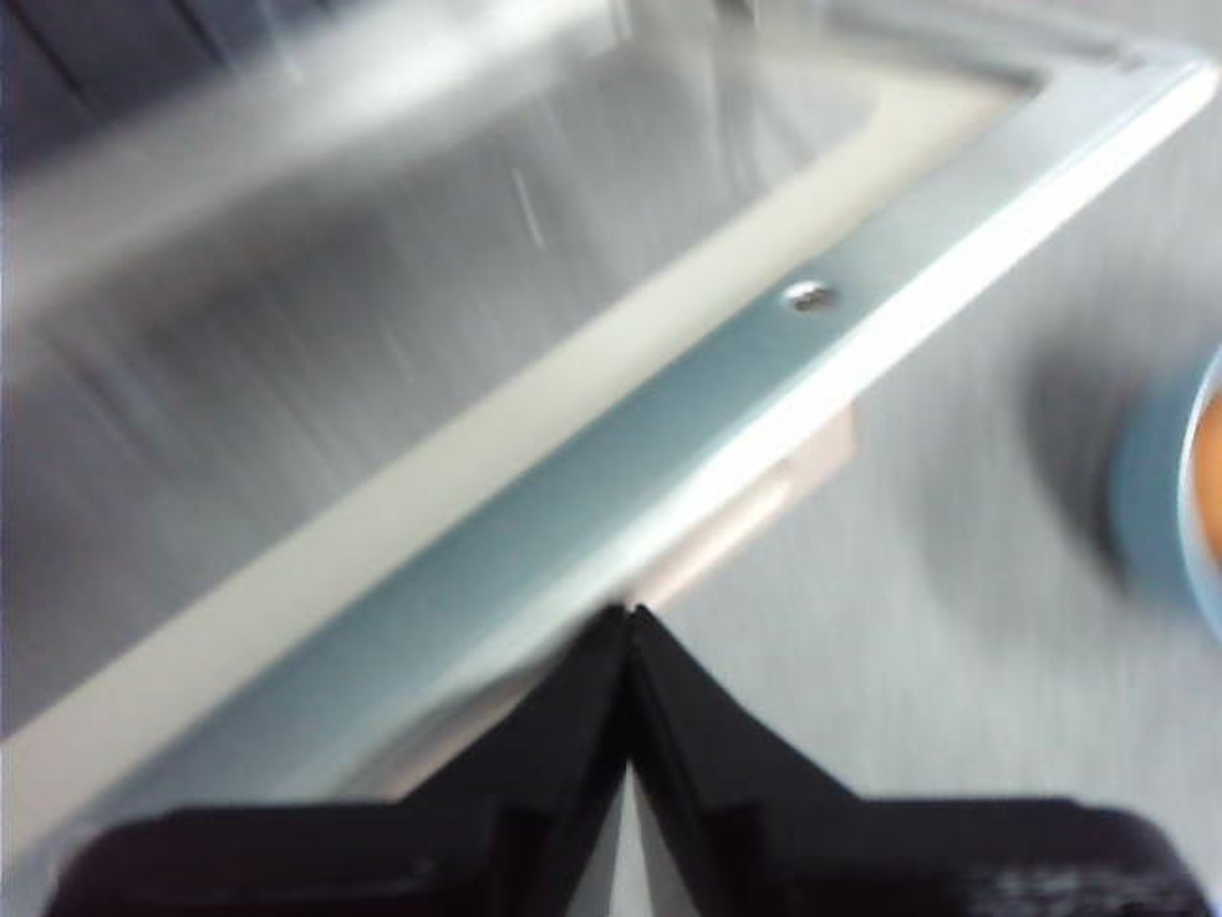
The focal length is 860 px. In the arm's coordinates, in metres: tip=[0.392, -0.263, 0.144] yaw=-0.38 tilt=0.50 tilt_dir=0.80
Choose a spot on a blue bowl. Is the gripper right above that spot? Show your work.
Blue bowl: pixel (1152, 491)
Spot straight below the gripper: (534, 606)
Offset right in the image ≈ 0.212 m
Offset up in the image ≈ 0.036 m
Image right, in the arm's axes = (cos(yaw), sin(yaw)) = (cos(-0.38), sin(-0.38)) = (0.929, -0.371)
Image up, in the arm's axes = (-sin(yaw), cos(yaw)) = (0.371, 0.929)
Move = offset right × image right + offset up × image up = 0.212 × (0.929, -0.371) + 0.036 × (0.371, 0.929) = (0.210, -0.045) m
Goal = tip + move = (0.392, -0.263) + (0.210, -0.045) = (0.602, -0.308) m
Distance to move = √(0.210² + (-0.045)²) = 0.215 m
Lined up (within 0.02 m)? 0.215 ≥ 0.02, so no
